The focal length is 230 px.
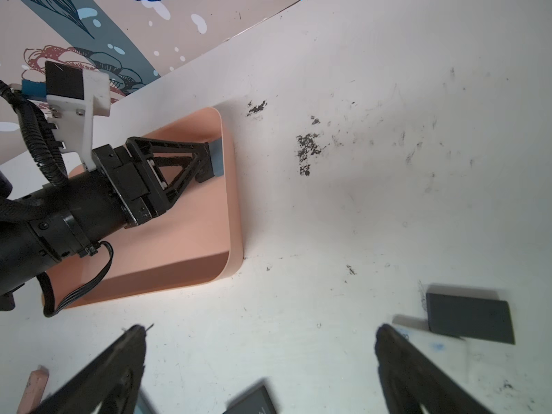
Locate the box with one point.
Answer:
(232, 200)

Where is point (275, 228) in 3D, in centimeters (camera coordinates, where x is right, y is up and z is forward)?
(-0.1, -2.1, 24.2)

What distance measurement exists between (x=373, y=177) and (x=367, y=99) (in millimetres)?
83

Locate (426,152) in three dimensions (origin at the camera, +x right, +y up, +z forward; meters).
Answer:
(0.134, 0.045, 0.217)

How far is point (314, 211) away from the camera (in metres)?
0.235

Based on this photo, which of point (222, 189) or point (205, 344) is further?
point (222, 189)

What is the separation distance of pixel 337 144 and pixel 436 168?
8.8 cm

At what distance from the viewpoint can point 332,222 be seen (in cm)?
22.7

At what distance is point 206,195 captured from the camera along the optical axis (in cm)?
28.0

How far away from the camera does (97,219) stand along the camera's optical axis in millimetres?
182

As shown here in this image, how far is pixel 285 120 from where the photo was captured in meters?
0.276

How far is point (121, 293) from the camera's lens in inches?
11.04

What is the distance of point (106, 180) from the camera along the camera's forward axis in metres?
0.188

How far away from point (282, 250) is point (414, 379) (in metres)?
0.163

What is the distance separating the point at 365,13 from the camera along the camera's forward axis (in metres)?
0.281

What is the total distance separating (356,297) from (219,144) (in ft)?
0.706

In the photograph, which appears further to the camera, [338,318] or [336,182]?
[336,182]

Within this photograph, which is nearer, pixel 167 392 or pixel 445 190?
pixel 445 190
